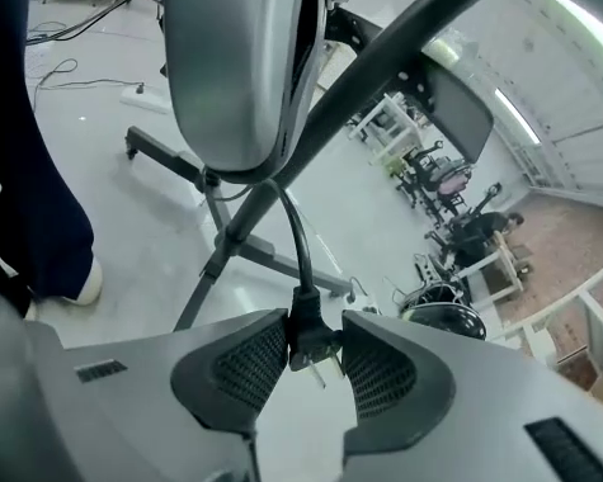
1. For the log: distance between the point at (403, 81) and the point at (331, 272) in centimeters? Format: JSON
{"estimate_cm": 72.4}
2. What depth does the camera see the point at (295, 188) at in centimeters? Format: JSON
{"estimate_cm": 96.3}
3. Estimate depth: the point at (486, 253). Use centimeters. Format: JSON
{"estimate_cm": 176.3}
